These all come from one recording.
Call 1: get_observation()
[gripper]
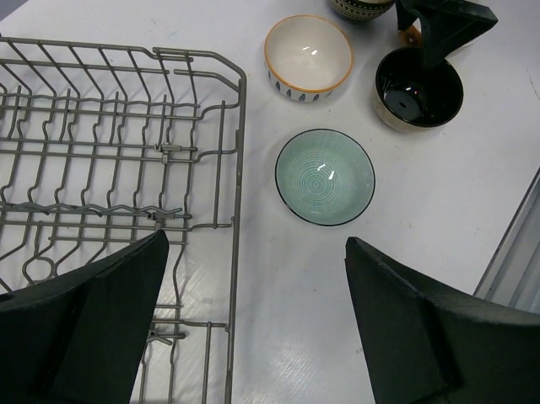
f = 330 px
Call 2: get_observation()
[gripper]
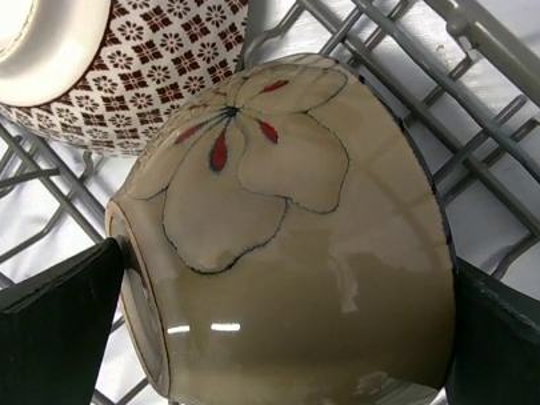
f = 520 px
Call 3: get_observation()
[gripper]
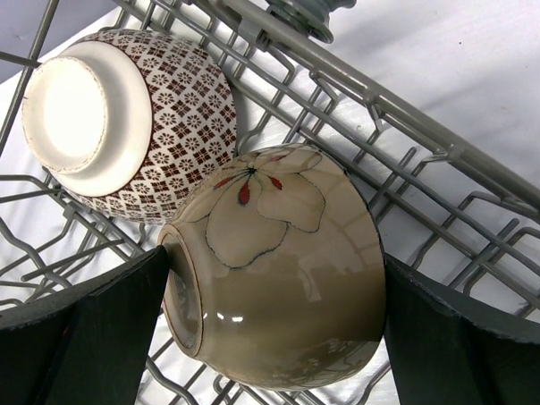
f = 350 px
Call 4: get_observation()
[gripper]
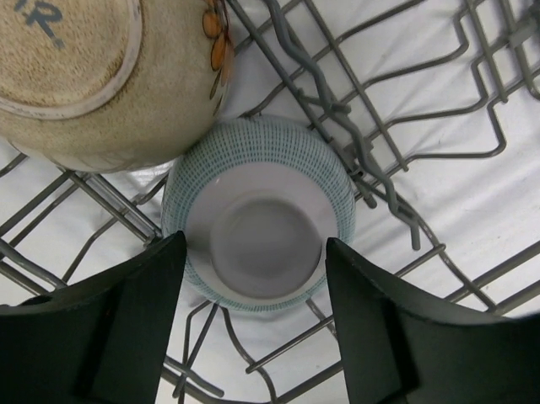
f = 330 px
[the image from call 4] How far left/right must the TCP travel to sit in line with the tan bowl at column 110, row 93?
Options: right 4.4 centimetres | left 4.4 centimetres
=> left 4.4 centimetres
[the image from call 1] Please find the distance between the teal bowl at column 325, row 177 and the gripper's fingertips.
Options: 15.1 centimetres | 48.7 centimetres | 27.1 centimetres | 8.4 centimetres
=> 27.1 centimetres
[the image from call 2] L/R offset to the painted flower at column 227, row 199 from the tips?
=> left 0.8 centimetres
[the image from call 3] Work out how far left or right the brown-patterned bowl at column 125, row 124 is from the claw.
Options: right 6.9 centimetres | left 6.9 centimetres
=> left 6.9 centimetres
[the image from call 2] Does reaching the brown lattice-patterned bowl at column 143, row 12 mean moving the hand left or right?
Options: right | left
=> left
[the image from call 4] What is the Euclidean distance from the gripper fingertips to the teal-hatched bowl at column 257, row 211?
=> 1.8 centimetres
